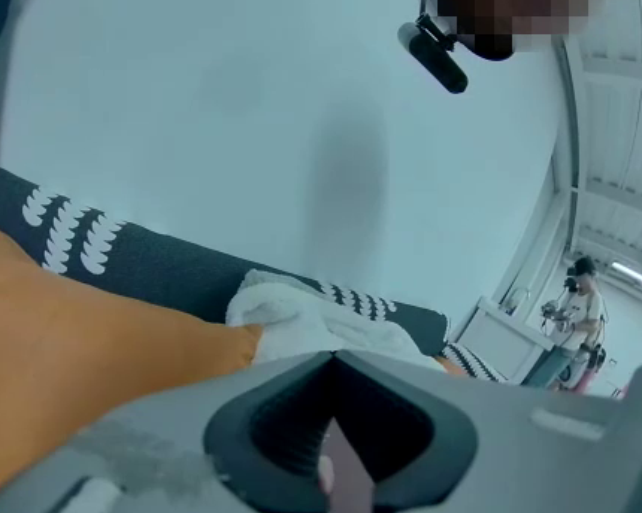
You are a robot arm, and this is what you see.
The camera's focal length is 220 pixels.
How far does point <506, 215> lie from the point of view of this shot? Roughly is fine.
approx. 98 cm
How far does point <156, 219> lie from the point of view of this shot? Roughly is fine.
approx. 35 cm
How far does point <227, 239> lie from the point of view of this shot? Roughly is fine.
approx. 43 cm
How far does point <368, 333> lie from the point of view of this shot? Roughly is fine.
approx. 50 cm
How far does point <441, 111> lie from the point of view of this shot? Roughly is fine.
approx. 53 cm
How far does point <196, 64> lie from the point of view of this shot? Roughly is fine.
approx. 28 cm
